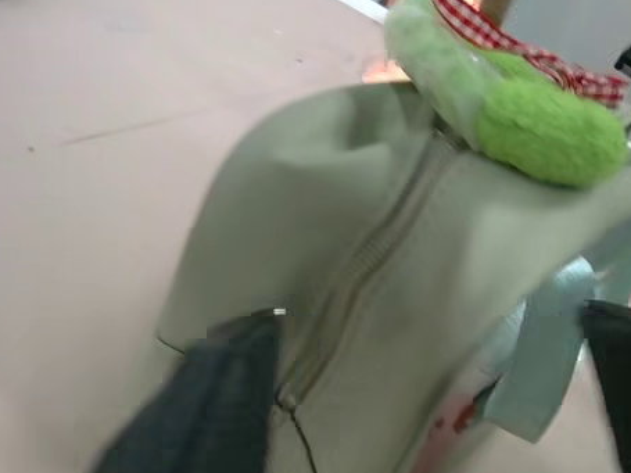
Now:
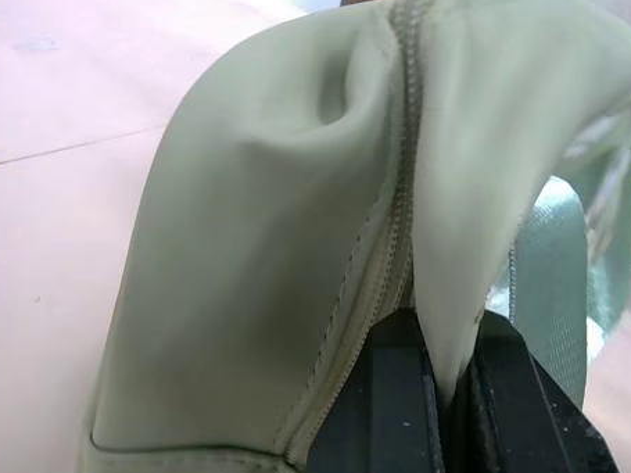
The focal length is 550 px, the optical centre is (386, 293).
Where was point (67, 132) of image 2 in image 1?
[149, 108]
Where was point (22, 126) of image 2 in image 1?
[114, 102]
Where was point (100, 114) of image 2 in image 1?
[175, 92]
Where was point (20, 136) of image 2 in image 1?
[112, 111]
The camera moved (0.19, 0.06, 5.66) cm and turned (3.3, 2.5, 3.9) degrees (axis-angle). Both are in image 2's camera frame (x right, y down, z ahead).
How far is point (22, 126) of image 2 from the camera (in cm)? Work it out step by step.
In image 1: (114, 102)
Lens distortion: too large to triangulate
Estimated depth ≈ 33.1 cm
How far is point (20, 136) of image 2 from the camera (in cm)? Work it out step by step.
In image 1: (112, 111)
Lens distortion: too large to triangulate
Estimated depth ≈ 32.2 cm
